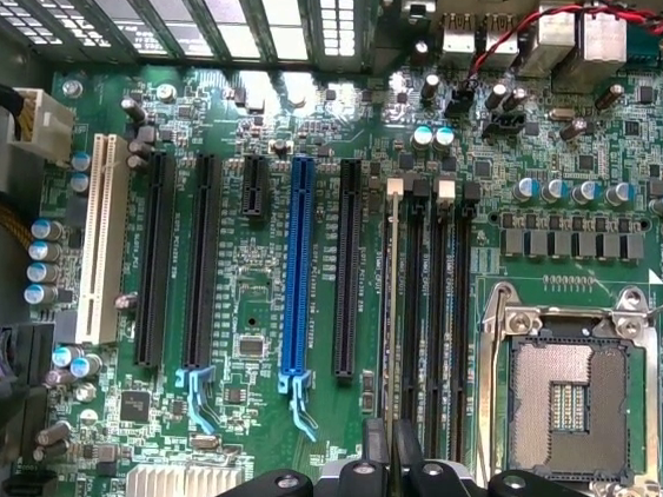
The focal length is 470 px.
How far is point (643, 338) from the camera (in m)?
0.196
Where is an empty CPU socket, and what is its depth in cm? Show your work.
Pixel: (568, 403)
Opposite edges: (569, 481), (576, 339)
Size in pixels = √((576 - 569)² + (481 - 339)²) = 142 px
Physical size ≈ 5.8 cm
Distance from the camera = focal length × physical size / size in pixels = 470 × 5.8 / 142 = 19.2 cm
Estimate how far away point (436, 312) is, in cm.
19.8
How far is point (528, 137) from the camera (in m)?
0.205
